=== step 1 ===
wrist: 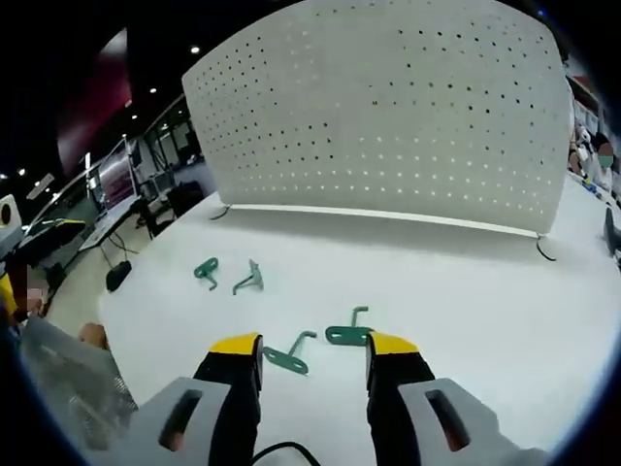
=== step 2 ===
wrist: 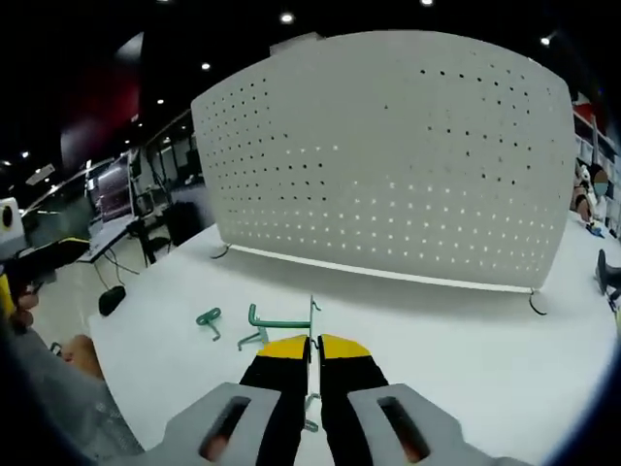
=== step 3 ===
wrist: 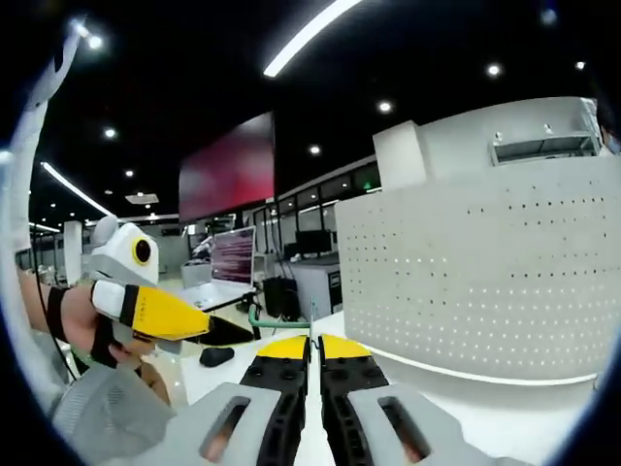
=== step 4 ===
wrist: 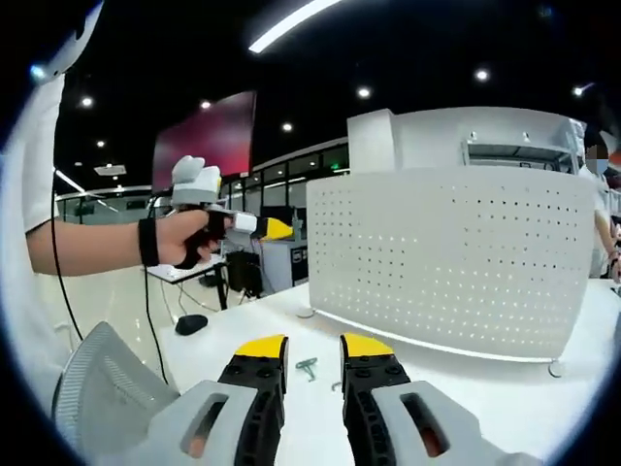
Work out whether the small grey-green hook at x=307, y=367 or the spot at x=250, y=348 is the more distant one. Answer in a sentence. Between the small grey-green hook at x=307, y=367 and the spot at x=250, y=348, the more distant from the lens is the small grey-green hook at x=307, y=367.
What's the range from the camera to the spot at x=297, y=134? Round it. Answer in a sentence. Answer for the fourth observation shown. Seen from the camera, the spot at x=297, y=134 lies at a depth of 4.04 metres.
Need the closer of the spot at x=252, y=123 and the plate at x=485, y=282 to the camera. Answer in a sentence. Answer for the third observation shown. Between the spot at x=252, y=123 and the plate at x=485, y=282, the one that comes first in depth is the plate at x=485, y=282.
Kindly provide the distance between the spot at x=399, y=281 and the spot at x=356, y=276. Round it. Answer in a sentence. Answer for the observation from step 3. The actual distance between the spot at x=399, y=281 and the spot at x=356, y=276 is close to 0.12 metres.
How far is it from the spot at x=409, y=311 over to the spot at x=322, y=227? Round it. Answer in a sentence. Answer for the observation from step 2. Measured point to point, the spot at x=409, y=311 and the spot at x=322, y=227 are 0.19 metres apart.
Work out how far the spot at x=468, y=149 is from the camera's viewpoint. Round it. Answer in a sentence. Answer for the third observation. The distance from the camera to the spot at x=468, y=149 comes out to 1.92 metres.
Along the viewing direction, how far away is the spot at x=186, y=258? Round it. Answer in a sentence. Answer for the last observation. From the lens, the spot at x=186, y=258 is about 0.24 metres away.
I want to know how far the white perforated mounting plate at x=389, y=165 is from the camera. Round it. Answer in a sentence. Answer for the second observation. The photo places the white perforated mounting plate at x=389, y=165 at a depth of 0.24 metres.
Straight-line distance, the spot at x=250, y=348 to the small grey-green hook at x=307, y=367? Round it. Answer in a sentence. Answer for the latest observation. A string stretched from the spot at x=250, y=348 to the small grey-green hook at x=307, y=367 would measure 0.31 metres.
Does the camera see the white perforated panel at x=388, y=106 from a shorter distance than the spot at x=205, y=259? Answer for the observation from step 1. yes
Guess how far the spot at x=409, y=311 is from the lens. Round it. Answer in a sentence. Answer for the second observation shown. Looking through the camera, the spot at x=409, y=311 is about 0.25 metres away.
